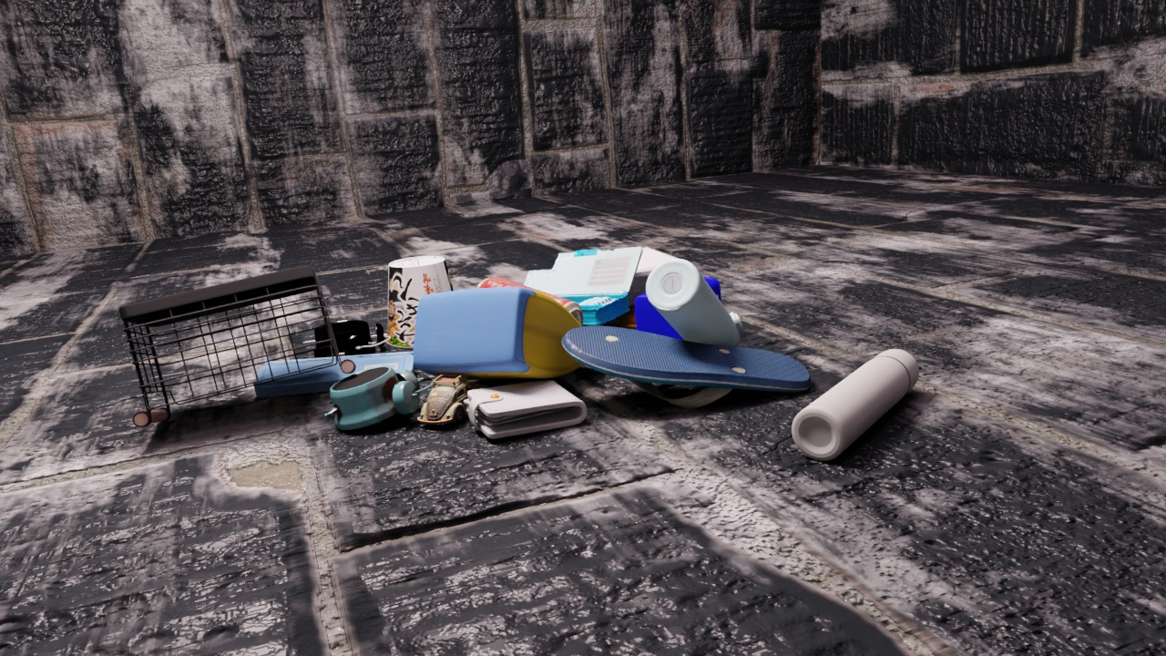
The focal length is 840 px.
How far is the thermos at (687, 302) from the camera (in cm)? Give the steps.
Edges: (663, 262), (735, 346)
Physical size parallel to the image plane ≈ 13.5 cm
Size in the image = √((735 − 663)² + (346 − 262)²) = 111 px
Distance from the camera = focal length × physical size ÷ size in the image = 840 × 13.5 ÷ 111 = 102.2 cm
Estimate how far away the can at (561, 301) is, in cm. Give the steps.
Edges: (482, 279), (583, 316)
Physical size parallel to the image plane ≈ 15.9 cm
Size in the image = √((583 − 482)² + (316 − 279)²) = 108 px
Distance from the camera = focal length × physical size ÷ size in the image = 840 × 15.9 ÷ 108 = 123.7 cm
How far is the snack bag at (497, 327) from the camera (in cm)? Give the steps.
Edges: (415, 322), (580, 325)
Physical size parallel to the image plane ≈ 20.5 cm
Size in the image = √((580 − 415)² + (325 − 322)²) = 165 px
Distance from the camera = focal length × physical size ÷ size in the image = 840 × 20.5 ÷ 165 = 104.4 cm
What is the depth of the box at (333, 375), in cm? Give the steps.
Edges: (257, 380), (413, 366)
Physical size parallel to the image plane ≈ 21.3 cm
Size in the image = √((413 − 257)² + (380 − 366)²) = 157 px
Distance from the camera = focal length × physical size ÷ size in the image = 840 × 21.3 ÷ 157 = 114.0 cm
